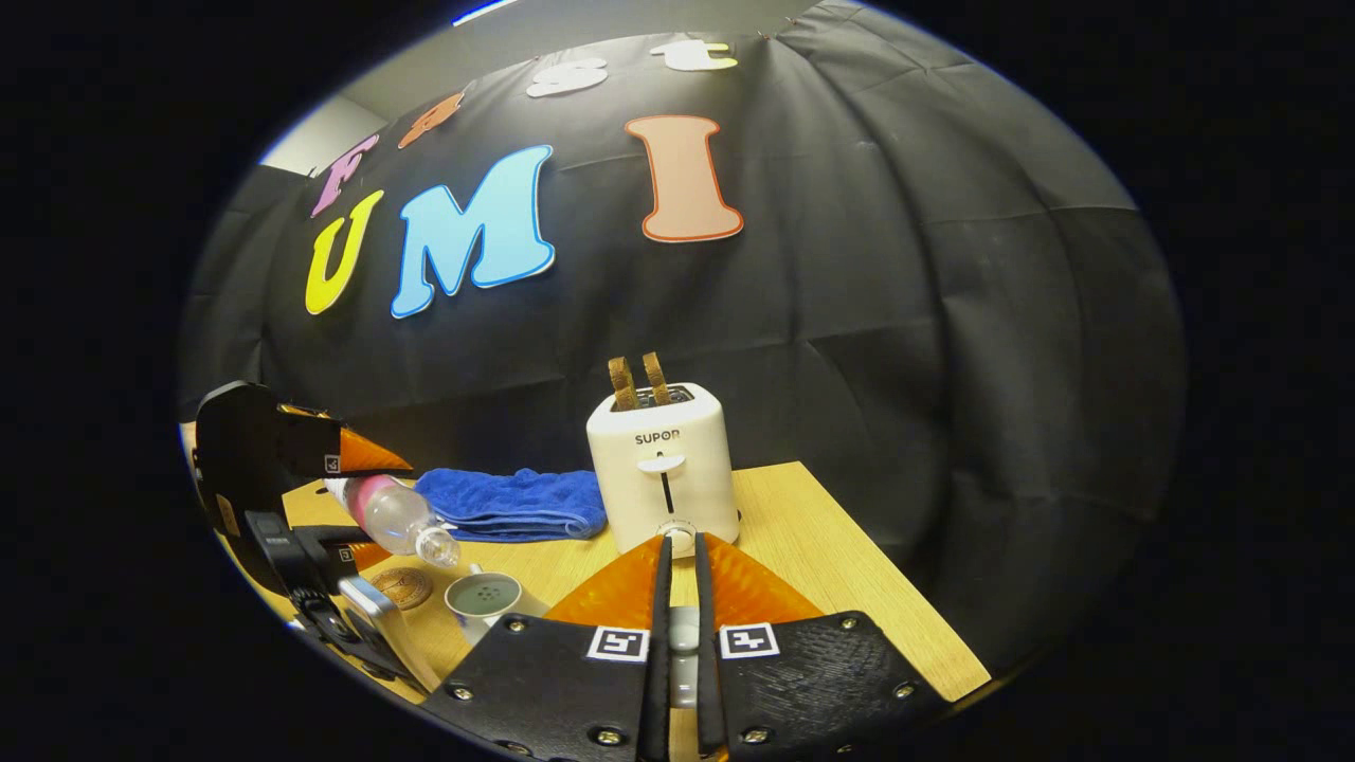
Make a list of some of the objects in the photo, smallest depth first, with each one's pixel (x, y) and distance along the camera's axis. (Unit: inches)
- white cup: [477, 600], 6.3 in
- white toaster: [661, 470], 10.2 in
- blue towel: [527, 505], 14.6 in
- blue letter M: [502, 213], 17.2 in

